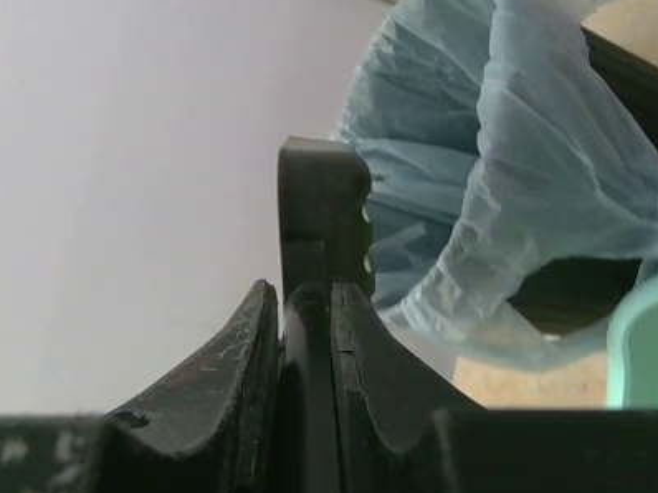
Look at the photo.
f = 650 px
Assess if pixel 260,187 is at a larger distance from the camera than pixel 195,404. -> yep
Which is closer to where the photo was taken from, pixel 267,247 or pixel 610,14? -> pixel 610,14
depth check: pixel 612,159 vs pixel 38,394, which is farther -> pixel 38,394
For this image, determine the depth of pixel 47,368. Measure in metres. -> 0.695 metres
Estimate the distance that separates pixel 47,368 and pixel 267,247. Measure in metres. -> 0.270 metres
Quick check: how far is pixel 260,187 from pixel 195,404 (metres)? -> 0.685 metres
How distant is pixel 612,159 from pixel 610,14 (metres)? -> 0.415 metres
